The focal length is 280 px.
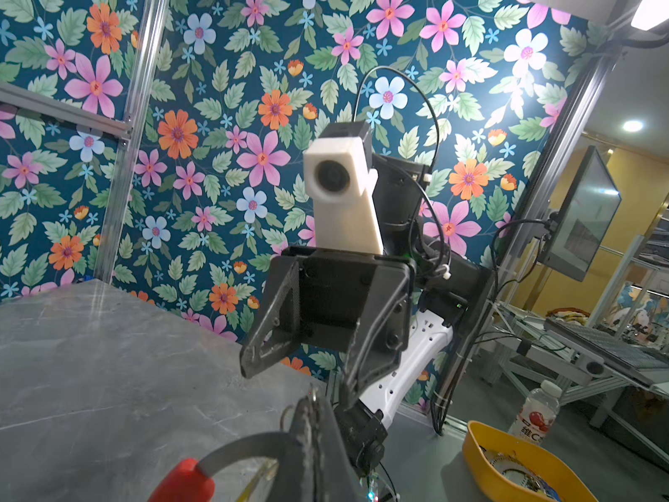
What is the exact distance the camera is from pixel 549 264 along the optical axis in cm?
56.7

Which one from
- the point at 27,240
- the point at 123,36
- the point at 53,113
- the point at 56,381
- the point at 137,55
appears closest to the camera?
the point at 56,381

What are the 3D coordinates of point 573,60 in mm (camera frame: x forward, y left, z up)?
(636, -505, 378)

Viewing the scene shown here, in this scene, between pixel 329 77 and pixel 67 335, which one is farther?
pixel 329 77

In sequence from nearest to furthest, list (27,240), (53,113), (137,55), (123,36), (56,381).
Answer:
(56,381) → (53,113) → (27,240) → (123,36) → (137,55)

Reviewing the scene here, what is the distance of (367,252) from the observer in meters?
0.219

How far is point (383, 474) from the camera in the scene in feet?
1.751

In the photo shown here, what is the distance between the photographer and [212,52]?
0.699 metres

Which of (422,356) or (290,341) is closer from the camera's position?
(290,341)

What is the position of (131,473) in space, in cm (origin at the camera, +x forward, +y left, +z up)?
(36.5, 28.1, -28.8)

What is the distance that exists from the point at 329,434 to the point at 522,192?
772 mm

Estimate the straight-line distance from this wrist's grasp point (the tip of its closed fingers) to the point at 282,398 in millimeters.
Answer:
591

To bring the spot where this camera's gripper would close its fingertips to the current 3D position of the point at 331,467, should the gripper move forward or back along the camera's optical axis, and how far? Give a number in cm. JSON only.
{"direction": "back", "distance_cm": 2.8}

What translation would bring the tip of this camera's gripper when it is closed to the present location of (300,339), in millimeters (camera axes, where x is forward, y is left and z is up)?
(120, 20, -12)

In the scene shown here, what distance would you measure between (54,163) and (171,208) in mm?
252

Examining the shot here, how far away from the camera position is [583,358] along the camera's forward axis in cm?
62.1

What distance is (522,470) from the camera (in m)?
0.659

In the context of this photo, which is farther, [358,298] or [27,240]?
[27,240]

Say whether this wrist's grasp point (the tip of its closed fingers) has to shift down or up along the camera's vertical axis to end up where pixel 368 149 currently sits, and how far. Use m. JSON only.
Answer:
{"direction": "up", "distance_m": 0.110}

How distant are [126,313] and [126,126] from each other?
453 mm

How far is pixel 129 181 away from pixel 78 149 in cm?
14.4

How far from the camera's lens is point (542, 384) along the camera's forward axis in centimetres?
75.0

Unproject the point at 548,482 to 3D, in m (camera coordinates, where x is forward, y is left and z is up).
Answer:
(0.661, -0.481, -0.487)

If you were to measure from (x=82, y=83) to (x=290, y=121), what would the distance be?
0.462 meters

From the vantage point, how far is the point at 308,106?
69.7 centimetres

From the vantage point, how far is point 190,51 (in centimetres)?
70.3

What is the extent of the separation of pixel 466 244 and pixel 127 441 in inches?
30.05
